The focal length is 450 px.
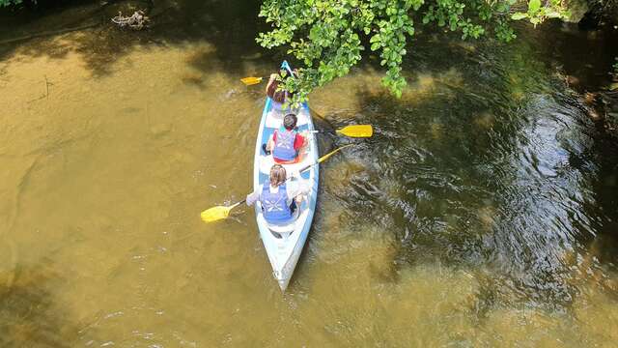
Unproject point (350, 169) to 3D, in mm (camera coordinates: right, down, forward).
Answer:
(662, -70, 7301)

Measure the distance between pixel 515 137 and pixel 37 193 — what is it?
7753 mm

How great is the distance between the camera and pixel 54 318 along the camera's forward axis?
513 centimetres

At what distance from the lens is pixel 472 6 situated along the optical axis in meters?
4.95

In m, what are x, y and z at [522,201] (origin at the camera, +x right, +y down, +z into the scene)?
(3.23, 0.42, 6.83)

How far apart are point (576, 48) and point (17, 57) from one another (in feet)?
40.1

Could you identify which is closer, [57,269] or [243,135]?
[57,269]

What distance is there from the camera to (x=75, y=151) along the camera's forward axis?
7.21 metres

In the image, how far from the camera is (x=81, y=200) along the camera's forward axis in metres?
6.47

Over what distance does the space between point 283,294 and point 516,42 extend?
8.73 metres

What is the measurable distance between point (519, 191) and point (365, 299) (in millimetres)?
3216

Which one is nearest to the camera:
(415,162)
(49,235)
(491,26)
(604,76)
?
(49,235)

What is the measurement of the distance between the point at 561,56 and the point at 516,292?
7.05 metres

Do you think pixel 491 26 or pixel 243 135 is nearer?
pixel 243 135

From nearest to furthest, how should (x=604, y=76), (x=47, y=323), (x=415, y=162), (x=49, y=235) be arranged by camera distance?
(x=47, y=323) < (x=49, y=235) < (x=415, y=162) < (x=604, y=76)

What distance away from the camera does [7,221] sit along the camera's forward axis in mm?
6129

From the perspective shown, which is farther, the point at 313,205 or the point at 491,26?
the point at 491,26

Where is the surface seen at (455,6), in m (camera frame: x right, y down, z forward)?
(1.54, -1.76, 4.75)

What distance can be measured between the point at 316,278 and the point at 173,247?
191 centimetres

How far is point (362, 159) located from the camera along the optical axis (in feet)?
24.5

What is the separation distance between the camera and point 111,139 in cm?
746

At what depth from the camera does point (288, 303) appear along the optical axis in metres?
5.40

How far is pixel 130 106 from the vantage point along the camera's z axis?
26.8ft
